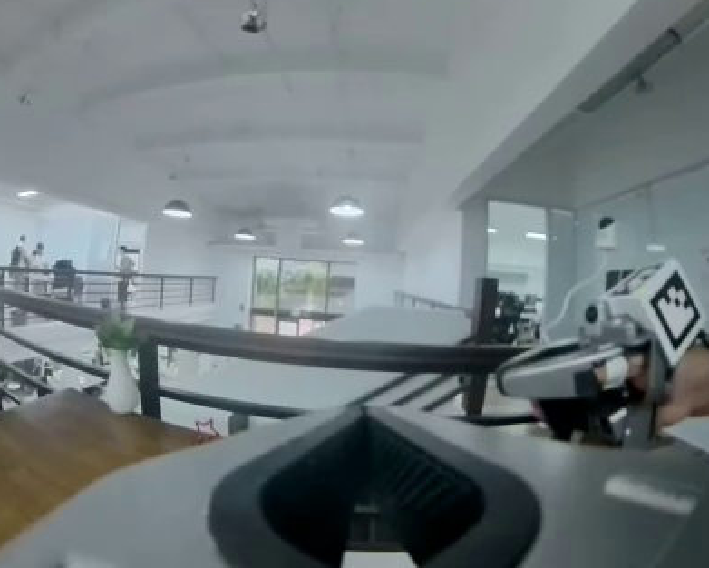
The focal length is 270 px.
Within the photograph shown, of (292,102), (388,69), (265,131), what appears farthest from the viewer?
(265,131)

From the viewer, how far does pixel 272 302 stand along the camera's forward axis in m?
6.544

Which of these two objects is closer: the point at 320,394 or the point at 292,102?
the point at 320,394

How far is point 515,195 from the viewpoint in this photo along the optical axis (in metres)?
3.409

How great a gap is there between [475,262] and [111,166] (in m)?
6.521

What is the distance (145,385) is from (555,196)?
15.377ft

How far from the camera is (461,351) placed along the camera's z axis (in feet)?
2.336

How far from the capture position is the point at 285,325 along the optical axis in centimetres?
653.8

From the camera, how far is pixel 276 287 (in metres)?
6.519

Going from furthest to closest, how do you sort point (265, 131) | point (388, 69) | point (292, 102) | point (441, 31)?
point (265, 131)
point (292, 102)
point (388, 69)
point (441, 31)

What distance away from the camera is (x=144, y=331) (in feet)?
2.437

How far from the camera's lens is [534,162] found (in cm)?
325.3

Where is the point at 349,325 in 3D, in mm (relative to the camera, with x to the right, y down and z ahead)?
(-49, 389, 2518)

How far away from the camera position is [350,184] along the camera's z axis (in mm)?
6020

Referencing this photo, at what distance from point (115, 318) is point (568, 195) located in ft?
15.961

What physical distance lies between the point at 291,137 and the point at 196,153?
6.846 feet

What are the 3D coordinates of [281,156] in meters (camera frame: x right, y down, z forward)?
(-1.457, -2.565, 5.082)

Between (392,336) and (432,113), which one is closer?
(392,336)

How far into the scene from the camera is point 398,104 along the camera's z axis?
11.663ft

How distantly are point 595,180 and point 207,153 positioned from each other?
261.82 inches

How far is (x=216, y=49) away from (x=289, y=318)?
18.067ft

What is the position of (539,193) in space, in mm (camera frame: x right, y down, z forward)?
(2630, -1269, 3351)

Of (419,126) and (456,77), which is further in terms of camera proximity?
(419,126)
